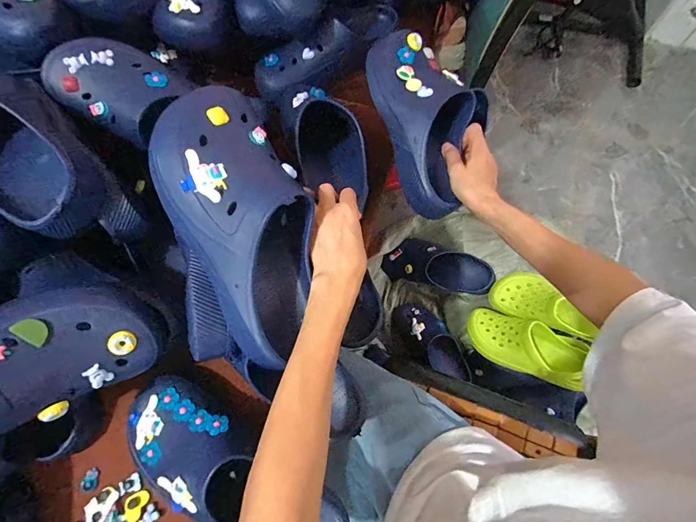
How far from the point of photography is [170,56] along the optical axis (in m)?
0.64

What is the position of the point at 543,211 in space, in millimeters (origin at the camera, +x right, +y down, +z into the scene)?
(705, -178, 1293)

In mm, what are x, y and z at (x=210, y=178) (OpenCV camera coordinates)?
(-129, -77, 337)

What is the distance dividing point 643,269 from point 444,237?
30.10 inches

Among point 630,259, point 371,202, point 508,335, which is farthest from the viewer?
point 630,259

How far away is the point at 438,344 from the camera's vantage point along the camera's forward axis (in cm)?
92.9

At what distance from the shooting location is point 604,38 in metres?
1.47

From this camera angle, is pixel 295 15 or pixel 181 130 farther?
pixel 295 15

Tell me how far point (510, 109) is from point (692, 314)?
135.6 centimetres

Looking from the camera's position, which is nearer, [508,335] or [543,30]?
[508,335]

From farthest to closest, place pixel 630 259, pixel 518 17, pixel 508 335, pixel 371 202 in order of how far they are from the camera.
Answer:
pixel 630 259 → pixel 371 202 → pixel 508 335 → pixel 518 17

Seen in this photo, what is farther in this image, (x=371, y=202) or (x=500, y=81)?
(x=500, y=81)

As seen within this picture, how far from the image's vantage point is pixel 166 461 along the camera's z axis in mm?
408

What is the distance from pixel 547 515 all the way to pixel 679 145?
1620mm

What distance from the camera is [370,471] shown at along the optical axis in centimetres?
50.9

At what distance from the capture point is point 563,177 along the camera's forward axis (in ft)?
4.30

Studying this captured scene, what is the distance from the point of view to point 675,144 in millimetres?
1339

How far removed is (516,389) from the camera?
2.956 feet

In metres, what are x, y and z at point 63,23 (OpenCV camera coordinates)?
(-0.400, -0.333, 0.503)

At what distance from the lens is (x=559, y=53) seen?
1519 millimetres

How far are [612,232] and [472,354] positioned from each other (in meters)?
0.72

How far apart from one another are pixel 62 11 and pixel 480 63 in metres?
0.73

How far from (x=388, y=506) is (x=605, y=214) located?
4.172ft
